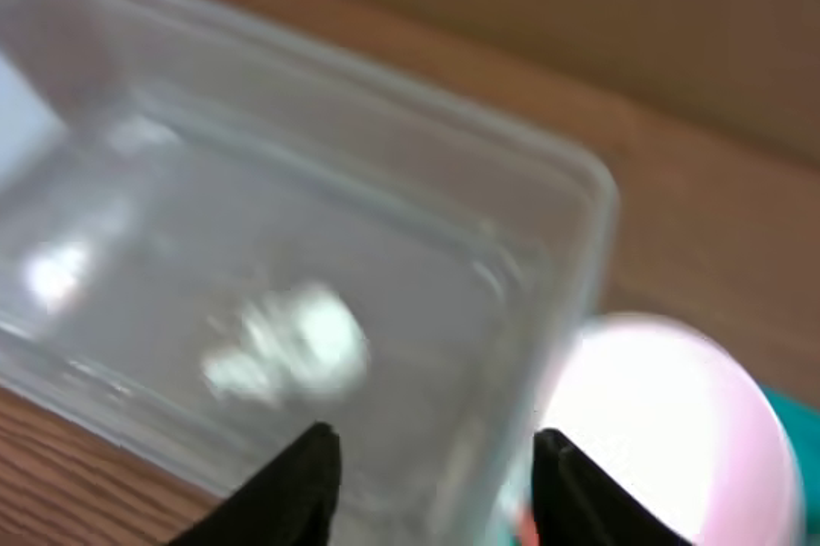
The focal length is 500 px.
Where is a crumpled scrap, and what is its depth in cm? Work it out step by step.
Location: (285, 344)
Edge pixels: (203, 356), (364, 335)
Size in pixels = sqrt((364 - 203)^2 + (356 - 335)^2) = 162 px
Physical size ≈ 8.7 cm
Depth = focal length * physical size / size in pixels = 500 * 8.7 / 162 = 26.9 cm
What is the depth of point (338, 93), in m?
0.254
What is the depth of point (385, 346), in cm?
27.8
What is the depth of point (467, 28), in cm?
39.0
